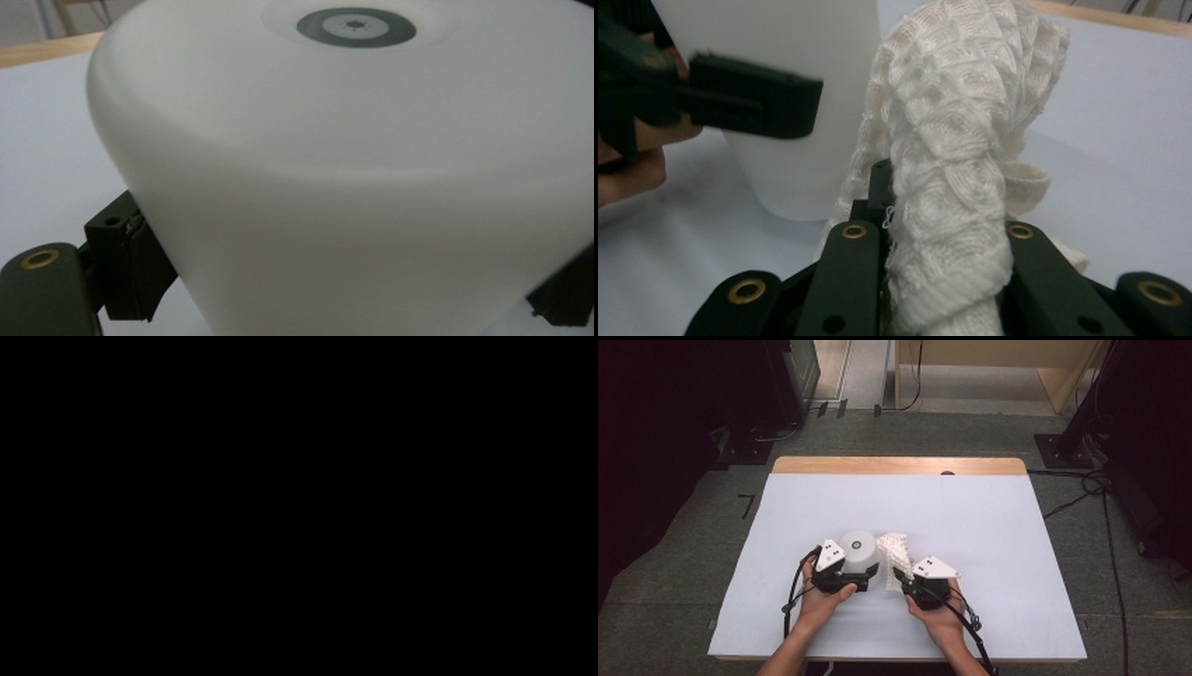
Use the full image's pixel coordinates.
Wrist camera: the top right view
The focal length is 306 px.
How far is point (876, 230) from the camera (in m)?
0.079
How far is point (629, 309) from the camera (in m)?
0.156
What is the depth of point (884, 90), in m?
0.091
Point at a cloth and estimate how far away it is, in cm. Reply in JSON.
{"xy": [955, 140], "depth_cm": 6.6}
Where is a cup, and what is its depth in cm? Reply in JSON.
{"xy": [788, 63], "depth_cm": 11.0}
